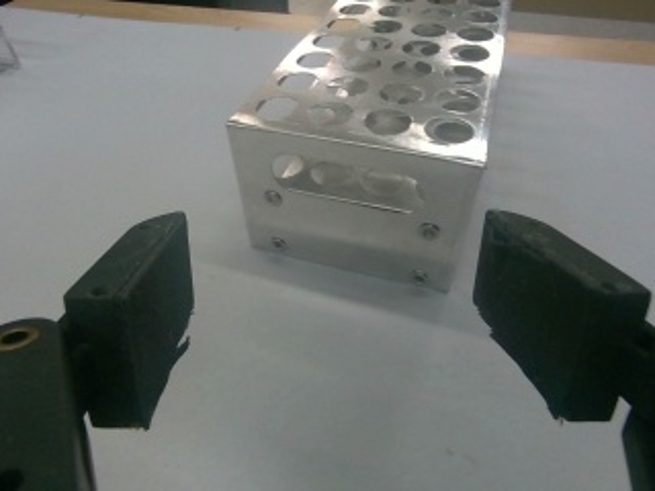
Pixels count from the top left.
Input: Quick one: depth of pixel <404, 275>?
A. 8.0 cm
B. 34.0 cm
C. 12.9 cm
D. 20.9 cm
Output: D. 20.9 cm
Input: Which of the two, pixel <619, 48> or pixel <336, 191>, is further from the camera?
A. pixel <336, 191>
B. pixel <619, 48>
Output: B. pixel <619, 48>
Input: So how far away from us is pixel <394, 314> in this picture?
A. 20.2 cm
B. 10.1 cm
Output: A. 20.2 cm
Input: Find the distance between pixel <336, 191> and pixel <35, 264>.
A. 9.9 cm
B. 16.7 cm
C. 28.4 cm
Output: B. 16.7 cm
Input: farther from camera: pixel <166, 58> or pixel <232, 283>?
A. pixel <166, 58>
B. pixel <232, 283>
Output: A. pixel <166, 58>
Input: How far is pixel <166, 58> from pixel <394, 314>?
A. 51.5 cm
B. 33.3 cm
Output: B. 33.3 cm
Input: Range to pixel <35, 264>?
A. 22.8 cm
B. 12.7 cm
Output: A. 22.8 cm
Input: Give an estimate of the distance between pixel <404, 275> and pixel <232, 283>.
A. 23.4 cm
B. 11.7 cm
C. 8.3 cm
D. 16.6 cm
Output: C. 8.3 cm
